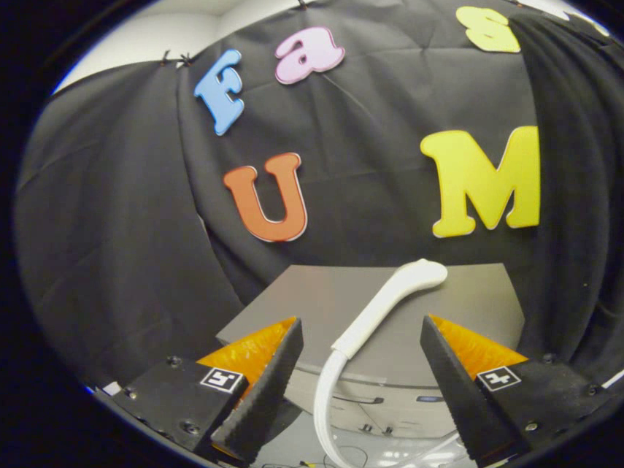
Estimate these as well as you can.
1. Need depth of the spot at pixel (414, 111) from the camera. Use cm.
44.5 cm.
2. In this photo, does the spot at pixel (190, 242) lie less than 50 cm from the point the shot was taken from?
No.
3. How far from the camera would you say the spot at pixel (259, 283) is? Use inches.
33.0 in.
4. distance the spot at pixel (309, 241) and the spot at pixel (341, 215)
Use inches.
5.6 in.
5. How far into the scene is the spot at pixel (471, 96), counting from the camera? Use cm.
36.3 cm.
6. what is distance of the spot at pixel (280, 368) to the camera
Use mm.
99 mm.
